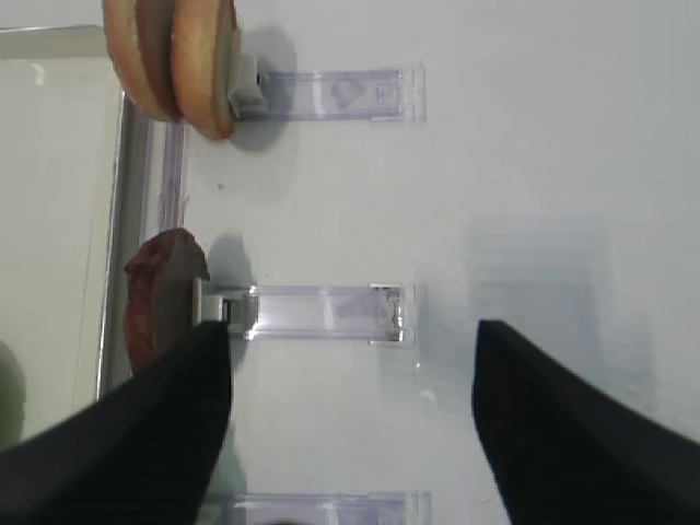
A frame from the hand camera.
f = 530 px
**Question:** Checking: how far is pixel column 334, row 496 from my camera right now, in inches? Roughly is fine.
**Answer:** 13 inches

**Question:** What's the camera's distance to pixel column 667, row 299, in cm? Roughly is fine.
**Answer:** 34 centimetres

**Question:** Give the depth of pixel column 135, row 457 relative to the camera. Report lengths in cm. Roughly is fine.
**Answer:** 7 centimetres

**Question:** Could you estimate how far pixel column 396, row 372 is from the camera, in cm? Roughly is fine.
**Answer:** 34 centimetres

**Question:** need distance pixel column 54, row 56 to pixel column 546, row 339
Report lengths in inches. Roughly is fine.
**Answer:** 15 inches

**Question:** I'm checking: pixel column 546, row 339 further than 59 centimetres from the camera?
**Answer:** No

